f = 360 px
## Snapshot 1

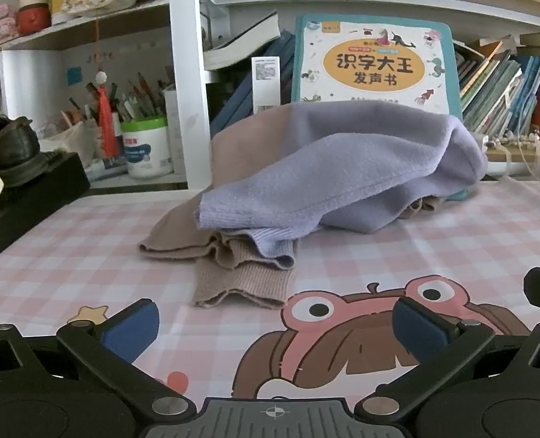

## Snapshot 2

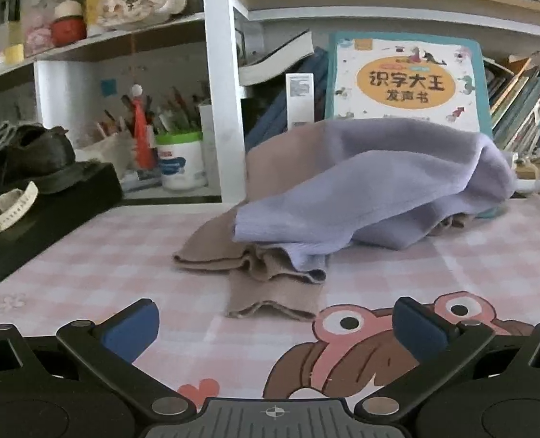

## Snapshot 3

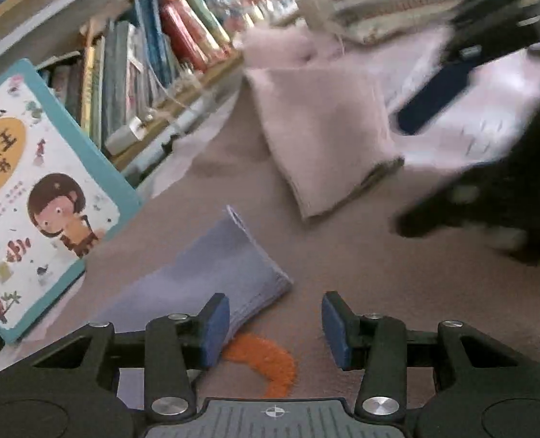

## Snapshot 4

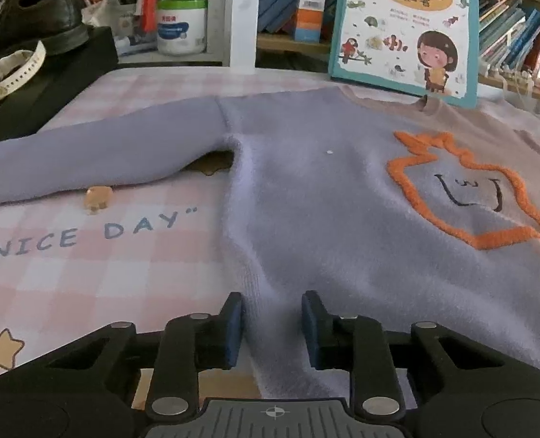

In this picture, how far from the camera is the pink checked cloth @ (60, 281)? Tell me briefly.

0.172 metres.

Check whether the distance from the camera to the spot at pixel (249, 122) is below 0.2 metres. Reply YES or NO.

NO

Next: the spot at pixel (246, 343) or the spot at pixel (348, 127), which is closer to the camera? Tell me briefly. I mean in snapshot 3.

It's the spot at pixel (246, 343).

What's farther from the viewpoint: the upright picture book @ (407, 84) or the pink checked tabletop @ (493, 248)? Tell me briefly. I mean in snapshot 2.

The upright picture book is the farther one.

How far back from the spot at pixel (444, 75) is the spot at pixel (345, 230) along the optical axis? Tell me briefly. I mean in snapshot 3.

Just about 0.056 metres.

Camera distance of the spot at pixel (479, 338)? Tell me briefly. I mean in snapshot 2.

The camera is 0.077 metres from the spot at pixel (479, 338).

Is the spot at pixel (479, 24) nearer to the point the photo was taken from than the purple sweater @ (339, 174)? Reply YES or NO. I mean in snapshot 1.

NO

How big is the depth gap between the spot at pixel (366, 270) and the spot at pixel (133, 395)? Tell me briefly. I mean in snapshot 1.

Around 0.224 metres deeper.

